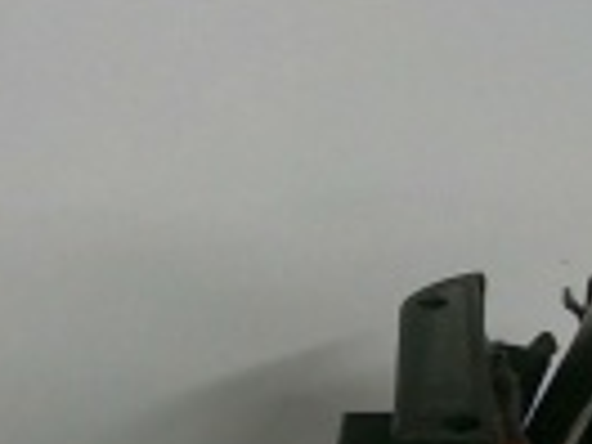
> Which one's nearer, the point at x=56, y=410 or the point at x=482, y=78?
The point at x=56, y=410.
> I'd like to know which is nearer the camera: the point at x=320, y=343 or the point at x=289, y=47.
The point at x=320, y=343, it seems.
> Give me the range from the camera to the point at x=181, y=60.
The depth is 0.161 m.
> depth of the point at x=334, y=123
Close to 0.157 m.
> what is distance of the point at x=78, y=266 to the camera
0.134 m, roughly.
